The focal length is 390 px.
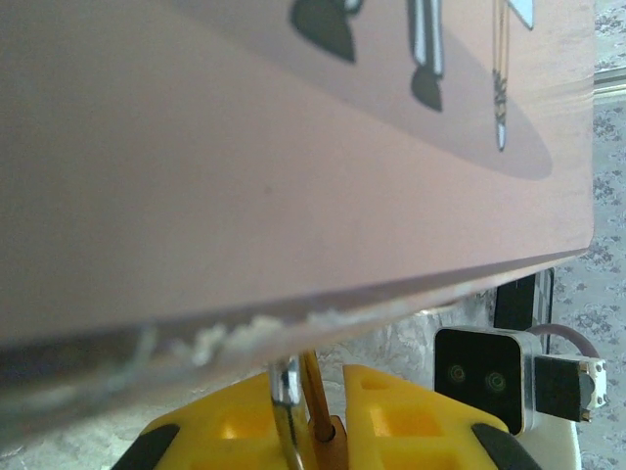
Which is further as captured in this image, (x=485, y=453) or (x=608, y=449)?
(x=608, y=449)

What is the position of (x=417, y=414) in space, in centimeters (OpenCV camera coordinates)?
(1.7, 3.1, 6.7)

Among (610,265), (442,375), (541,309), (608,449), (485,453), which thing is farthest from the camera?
(610,265)

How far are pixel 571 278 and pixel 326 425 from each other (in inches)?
28.65

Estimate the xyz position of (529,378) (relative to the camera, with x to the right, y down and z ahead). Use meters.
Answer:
(0.089, 0.060, 0.160)

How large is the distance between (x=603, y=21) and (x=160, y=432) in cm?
75.9

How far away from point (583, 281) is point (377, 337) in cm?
59.3

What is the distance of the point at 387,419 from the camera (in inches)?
2.69

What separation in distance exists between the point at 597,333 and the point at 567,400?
23.19 inches

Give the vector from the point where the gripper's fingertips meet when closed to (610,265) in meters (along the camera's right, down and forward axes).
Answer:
(0.483, 0.015, 0.534)

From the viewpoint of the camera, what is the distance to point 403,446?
57 mm

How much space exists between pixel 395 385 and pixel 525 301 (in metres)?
0.436

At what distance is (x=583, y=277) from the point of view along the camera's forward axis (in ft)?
2.116

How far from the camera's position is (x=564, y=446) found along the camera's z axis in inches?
6.10

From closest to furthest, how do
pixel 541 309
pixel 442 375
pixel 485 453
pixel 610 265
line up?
pixel 485 453, pixel 442 375, pixel 541 309, pixel 610 265

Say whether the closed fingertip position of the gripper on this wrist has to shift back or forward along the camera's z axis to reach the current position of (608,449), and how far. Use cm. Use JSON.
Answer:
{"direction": "forward", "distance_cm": 48.0}

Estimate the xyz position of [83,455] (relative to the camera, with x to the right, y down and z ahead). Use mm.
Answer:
(-60, 56, 97)

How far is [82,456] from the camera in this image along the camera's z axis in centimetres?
9.6

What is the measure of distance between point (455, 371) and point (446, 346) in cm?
1.2

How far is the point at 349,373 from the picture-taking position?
0.268 feet

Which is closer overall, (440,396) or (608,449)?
(440,396)

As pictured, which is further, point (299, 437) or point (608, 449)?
point (608, 449)

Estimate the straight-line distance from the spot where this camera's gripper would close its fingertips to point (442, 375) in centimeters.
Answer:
11.8

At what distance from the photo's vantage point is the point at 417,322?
26.9cm

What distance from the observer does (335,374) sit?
0.259 ft

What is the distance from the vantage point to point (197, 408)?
2.63 inches
